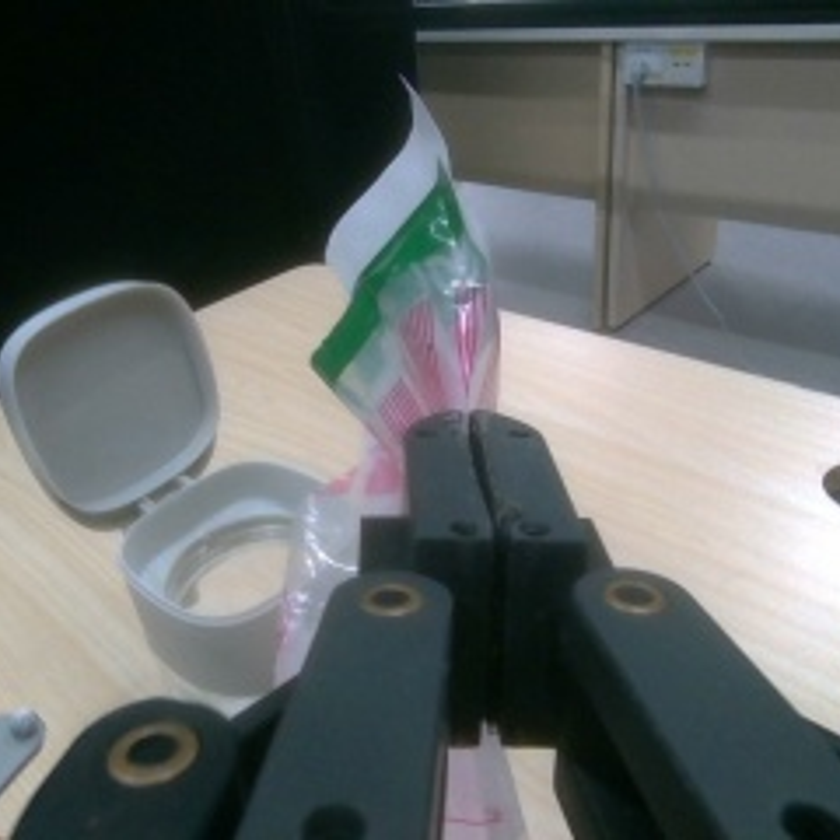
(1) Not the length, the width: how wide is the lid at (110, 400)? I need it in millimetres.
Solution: 76
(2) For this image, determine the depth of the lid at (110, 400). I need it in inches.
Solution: 10.6
